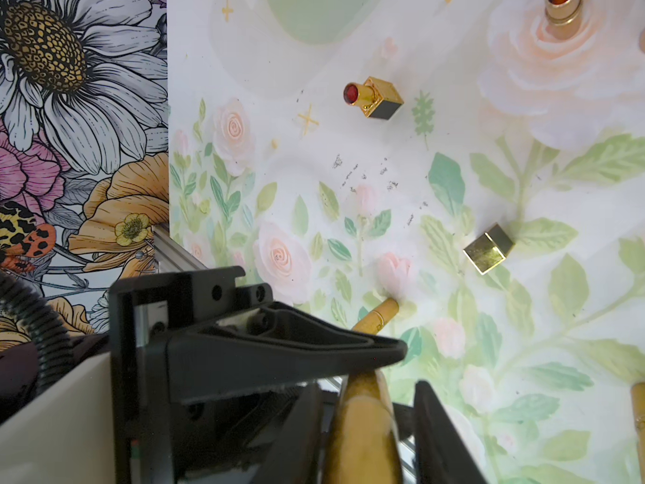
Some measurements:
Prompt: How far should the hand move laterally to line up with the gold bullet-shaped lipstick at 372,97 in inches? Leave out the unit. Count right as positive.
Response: 0.1

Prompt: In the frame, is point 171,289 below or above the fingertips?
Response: above

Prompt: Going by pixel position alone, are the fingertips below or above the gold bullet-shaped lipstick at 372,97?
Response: below

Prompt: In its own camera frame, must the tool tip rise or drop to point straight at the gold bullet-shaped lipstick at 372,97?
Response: up

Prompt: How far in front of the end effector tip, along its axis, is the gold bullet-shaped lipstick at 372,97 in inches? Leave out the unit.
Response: 8.3

